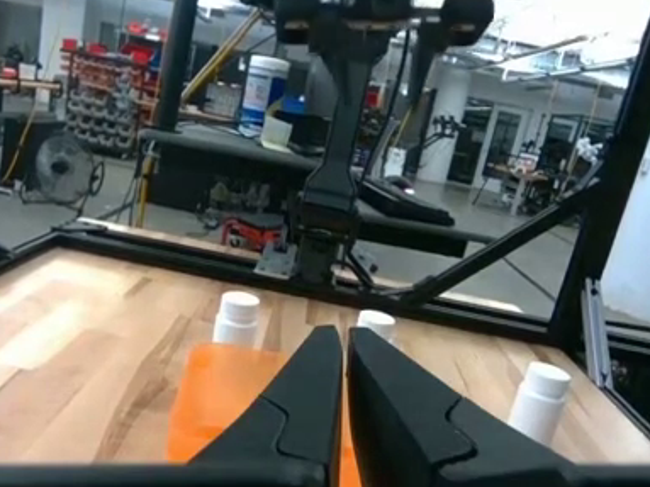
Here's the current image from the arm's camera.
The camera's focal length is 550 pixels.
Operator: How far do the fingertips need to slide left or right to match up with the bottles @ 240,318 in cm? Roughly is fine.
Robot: The sideways correction needed to align the end effector with the bottles @ 240,318 is 6 centimetres left.
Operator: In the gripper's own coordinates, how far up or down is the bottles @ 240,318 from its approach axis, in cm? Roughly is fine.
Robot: In the tool frame, the vertical correction needed to align with the bottles @ 240,318 is 17 centimetres down.
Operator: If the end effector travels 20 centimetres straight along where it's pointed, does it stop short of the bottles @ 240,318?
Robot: yes
